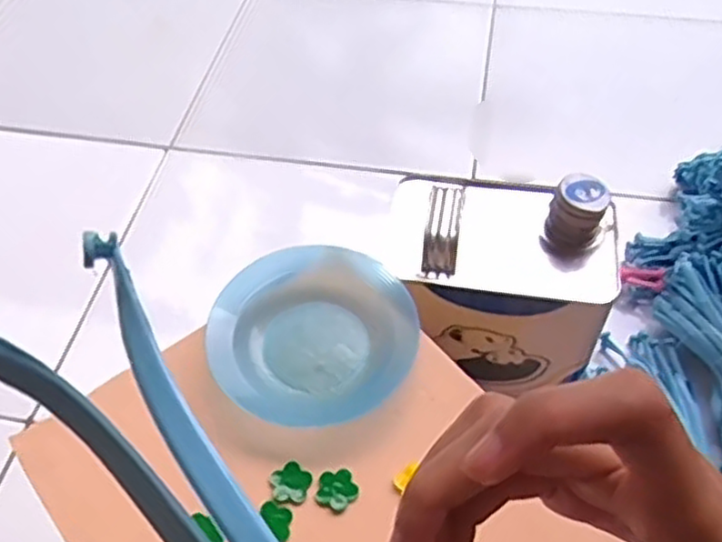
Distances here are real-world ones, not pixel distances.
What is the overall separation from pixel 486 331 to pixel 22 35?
0.876 meters

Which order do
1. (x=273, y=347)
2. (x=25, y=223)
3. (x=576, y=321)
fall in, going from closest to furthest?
(x=273, y=347)
(x=576, y=321)
(x=25, y=223)

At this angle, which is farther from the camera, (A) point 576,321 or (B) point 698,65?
(B) point 698,65

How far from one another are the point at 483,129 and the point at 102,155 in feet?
2.679

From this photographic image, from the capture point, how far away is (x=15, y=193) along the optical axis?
3.363 feet

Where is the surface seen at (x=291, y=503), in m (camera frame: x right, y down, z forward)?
(-0.039, 0.130, 0.406)

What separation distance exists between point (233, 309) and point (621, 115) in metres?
1.017

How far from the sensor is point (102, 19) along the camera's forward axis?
1075mm

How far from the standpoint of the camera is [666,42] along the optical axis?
1.079m

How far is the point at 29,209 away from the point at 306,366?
745 mm

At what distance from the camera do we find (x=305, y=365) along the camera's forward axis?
0.454m

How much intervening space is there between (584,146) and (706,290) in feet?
2.455

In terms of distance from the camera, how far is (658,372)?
70.8 centimetres

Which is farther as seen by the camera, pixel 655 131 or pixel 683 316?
pixel 655 131

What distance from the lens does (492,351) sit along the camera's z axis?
0.556 meters

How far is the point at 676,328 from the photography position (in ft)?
2.294

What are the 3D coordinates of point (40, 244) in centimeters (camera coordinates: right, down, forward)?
(-46.6, -3.9, 105.2)

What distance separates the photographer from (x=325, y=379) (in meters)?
0.451

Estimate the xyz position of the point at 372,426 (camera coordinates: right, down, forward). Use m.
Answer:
(0.007, 0.093, 0.435)

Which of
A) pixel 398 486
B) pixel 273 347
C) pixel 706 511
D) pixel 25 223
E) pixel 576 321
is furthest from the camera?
pixel 25 223

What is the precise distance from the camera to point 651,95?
1.199 m

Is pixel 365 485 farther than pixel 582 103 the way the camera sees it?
No

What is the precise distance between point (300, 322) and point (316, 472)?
0.098 meters
